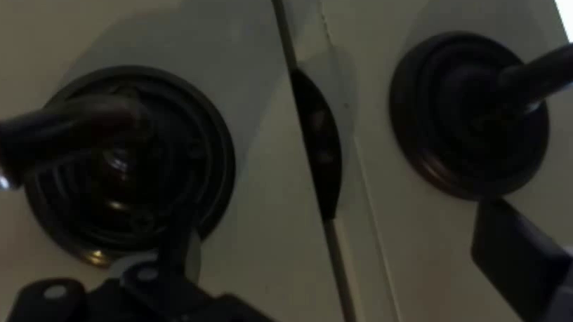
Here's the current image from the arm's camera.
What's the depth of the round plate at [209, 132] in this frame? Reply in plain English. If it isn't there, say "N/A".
Its depth is about 17.0 cm.

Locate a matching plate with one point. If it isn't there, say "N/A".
[434, 140]

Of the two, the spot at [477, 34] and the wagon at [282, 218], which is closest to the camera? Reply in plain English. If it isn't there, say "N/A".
N/A

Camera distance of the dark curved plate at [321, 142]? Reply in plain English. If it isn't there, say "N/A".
About 19.5 cm from the camera.

